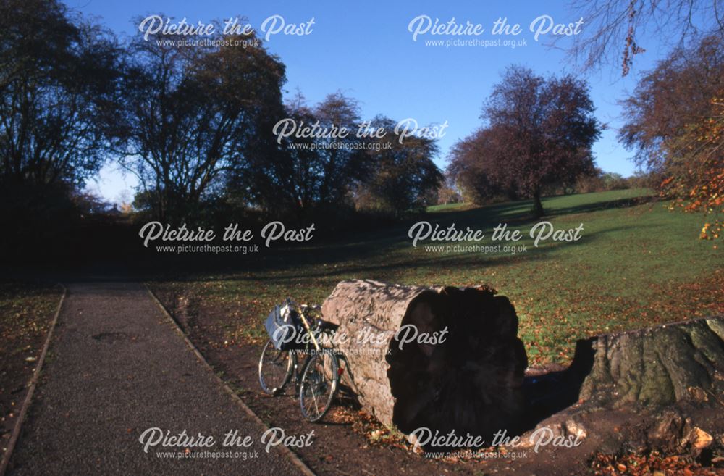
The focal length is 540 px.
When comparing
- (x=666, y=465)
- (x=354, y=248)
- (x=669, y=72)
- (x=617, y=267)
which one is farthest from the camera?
(x=354, y=248)

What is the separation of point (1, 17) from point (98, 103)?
195 inches

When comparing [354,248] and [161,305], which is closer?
[161,305]

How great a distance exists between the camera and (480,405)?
19.4 feet

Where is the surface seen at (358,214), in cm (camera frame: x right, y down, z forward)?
(-26, -187, 4331)

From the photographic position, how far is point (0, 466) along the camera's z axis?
476 cm

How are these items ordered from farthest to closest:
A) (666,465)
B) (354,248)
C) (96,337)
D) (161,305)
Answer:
(354,248) → (161,305) → (96,337) → (666,465)

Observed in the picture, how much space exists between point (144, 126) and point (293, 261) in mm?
10816

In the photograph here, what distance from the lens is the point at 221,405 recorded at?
6496mm

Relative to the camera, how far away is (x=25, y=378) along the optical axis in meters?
7.46

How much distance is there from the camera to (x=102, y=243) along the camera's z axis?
90.2 feet

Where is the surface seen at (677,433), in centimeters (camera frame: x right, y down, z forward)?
(282, 175, 481)

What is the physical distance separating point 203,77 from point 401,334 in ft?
88.4

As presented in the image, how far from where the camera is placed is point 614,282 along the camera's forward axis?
1397 cm

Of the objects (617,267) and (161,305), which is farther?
(617,267)

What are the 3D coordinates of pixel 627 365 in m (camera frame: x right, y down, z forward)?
(2.67, 1.28, 5.41)

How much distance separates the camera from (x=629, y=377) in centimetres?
531

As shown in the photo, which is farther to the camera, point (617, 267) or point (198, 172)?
point (198, 172)

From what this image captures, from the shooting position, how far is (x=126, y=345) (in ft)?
30.7

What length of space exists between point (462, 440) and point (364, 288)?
2.12 m

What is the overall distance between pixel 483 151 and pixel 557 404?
102 feet

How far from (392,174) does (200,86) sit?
79.9ft

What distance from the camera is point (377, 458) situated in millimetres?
5254
